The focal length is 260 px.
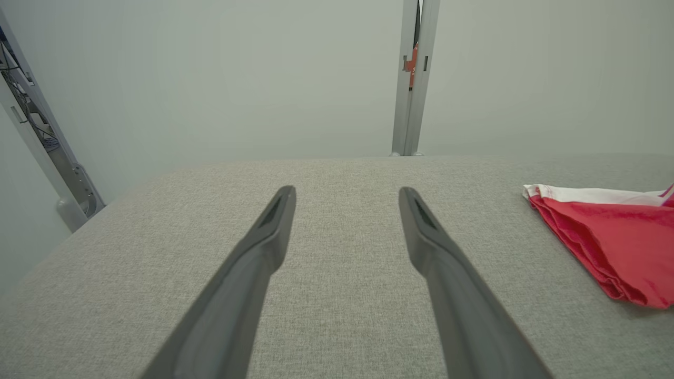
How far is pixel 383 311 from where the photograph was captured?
202 millimetres

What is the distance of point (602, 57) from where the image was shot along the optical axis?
0.629 m

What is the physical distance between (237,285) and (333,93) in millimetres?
669

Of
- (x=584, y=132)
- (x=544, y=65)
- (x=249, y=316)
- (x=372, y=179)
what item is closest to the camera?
(x=249, y=316)

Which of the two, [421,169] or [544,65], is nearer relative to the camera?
[421,169]

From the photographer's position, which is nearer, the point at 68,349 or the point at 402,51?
the point at 68,349

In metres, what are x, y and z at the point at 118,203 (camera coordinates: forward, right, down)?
(0.371, -0.324, 0.034)

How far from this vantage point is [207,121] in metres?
0.719

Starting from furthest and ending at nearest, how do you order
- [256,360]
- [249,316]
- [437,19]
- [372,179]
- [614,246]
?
[437,19] → [372,179] → [614,246] → [256,360] → [249,316]

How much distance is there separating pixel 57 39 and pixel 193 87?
1.141 ft

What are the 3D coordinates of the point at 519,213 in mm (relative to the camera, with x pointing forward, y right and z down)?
(293, 211, 38)

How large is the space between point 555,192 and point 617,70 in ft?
2.234

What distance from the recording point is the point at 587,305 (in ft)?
0.648

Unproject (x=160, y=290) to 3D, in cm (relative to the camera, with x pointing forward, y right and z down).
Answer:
(22.5, -15.8, 9.8)

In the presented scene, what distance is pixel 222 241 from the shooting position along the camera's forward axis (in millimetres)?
274

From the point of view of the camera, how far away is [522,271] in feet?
0.743

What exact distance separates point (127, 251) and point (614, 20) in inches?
42.07

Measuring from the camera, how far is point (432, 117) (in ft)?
2.341

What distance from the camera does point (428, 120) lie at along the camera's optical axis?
2.357 feet

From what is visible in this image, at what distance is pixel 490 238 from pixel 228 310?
27.3 centimetres

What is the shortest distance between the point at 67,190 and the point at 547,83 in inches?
49.25

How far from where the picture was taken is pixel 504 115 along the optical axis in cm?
70.9

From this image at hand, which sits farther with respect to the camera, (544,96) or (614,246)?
(544,96)
